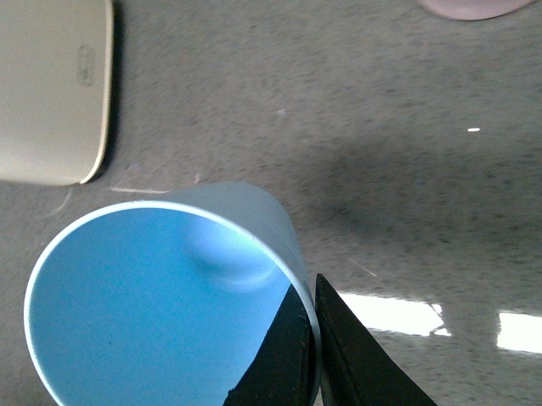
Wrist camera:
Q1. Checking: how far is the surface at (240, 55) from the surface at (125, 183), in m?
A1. I get 0.184m.

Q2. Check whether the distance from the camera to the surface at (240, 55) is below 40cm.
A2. Yes

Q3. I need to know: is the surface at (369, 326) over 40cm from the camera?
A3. No

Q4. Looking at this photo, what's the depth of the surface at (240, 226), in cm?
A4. I'd estimate 7.5cm.

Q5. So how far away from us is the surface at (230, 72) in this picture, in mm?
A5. Approximately 309mm.

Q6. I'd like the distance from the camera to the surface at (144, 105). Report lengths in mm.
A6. Roughly 360mm.

